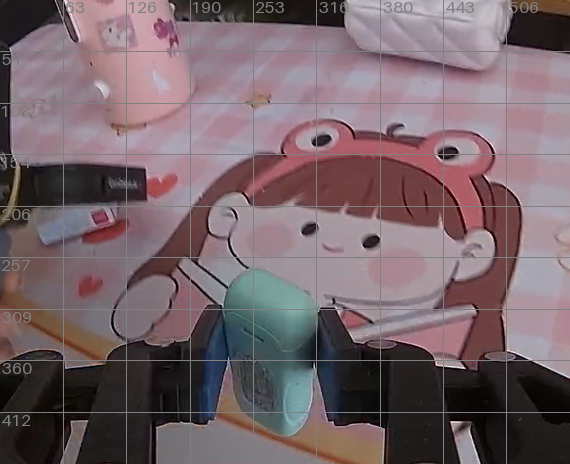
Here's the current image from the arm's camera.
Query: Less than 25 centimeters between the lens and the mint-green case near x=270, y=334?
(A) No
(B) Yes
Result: B
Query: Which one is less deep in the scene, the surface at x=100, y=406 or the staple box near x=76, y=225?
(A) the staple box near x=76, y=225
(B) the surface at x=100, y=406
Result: B
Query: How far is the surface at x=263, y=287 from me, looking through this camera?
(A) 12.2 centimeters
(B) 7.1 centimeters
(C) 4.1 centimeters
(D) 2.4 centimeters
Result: A
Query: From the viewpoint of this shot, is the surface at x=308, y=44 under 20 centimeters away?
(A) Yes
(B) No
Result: B
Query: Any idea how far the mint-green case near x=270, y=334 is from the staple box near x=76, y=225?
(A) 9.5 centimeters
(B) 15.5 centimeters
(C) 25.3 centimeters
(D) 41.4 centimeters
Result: C
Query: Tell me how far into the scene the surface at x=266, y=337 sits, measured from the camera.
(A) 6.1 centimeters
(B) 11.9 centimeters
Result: B
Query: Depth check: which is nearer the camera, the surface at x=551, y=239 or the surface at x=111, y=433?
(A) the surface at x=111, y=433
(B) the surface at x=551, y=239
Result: A
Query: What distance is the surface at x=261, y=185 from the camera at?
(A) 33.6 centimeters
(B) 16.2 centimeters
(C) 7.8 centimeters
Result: A
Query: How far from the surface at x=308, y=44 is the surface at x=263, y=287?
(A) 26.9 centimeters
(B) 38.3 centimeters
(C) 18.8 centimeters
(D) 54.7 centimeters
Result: B
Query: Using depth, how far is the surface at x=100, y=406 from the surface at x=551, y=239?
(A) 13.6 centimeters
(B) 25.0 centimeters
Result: B
